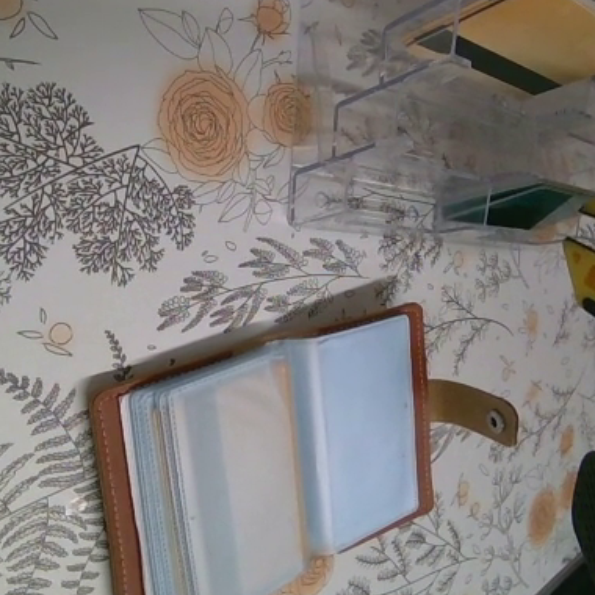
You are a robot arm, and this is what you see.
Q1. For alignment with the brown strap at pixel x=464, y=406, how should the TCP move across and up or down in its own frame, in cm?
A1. right: 9.0; down: 11.2

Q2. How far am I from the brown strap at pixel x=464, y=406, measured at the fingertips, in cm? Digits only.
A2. 21.1

